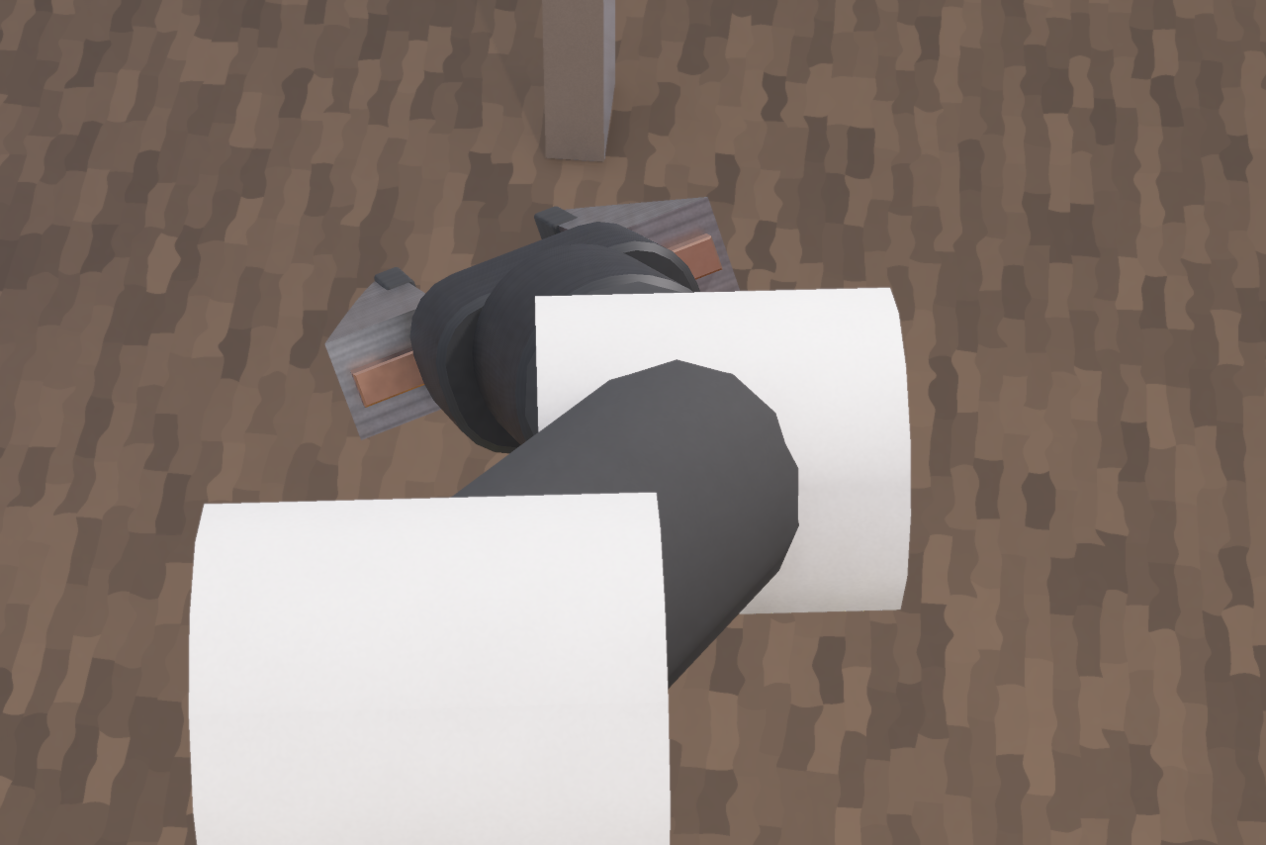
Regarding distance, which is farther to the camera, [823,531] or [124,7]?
[124,7]

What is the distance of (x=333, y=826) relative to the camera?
0.406 metres

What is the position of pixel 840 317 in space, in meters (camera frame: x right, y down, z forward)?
(0.036, -0.018, 0.530)

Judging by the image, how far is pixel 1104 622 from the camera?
7.156 ft

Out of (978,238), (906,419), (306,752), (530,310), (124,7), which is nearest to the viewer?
(306,752)

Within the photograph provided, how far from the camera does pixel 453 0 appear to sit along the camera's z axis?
2647 mm

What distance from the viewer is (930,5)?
8.679 feet

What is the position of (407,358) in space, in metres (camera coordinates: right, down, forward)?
(-0.052, -0.015, 0.709)

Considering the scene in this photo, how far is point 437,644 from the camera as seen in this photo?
40.4 cm

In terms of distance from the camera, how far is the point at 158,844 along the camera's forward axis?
80.66 inches

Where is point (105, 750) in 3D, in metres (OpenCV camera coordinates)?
(-0.359, 0.223, 2.101)

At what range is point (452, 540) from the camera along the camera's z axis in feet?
1.358

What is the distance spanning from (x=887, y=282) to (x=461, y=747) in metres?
2.029

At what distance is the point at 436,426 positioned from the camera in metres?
2.307

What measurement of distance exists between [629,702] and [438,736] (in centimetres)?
2.5

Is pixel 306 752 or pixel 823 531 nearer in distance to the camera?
pixel 306 752

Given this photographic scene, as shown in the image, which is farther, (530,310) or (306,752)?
(530,310)

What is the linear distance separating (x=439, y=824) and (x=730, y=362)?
0.139 metres

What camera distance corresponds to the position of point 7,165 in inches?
98.51

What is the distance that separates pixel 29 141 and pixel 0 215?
0.088 m

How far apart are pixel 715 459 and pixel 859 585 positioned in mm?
51

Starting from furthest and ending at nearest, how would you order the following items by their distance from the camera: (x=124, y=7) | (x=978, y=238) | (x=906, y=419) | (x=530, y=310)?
(x=124, y=7), (x=978, y=238), (x=530, y=310), (x=906, y=419)

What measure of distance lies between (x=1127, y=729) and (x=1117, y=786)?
49 mm
